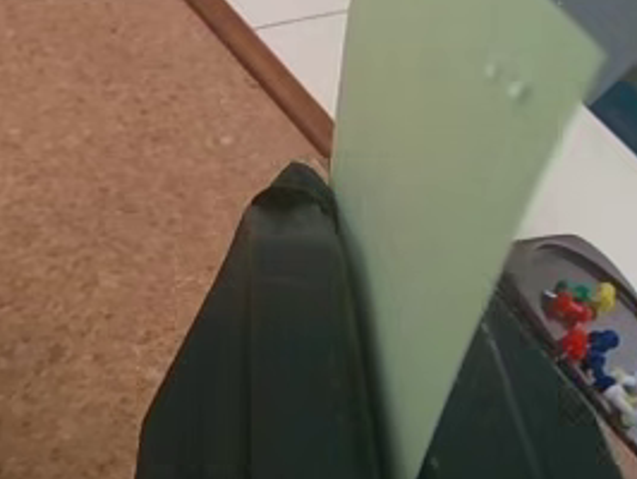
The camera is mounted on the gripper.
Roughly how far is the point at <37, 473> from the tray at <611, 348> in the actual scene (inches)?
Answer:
9.5in.
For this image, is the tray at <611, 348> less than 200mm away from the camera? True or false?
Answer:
False.
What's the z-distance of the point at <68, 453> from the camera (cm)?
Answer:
16.7cm.
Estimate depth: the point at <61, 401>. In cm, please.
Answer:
17.2cm.
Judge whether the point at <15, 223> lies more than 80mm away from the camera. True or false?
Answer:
True.
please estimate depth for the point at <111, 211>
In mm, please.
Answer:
214mm.
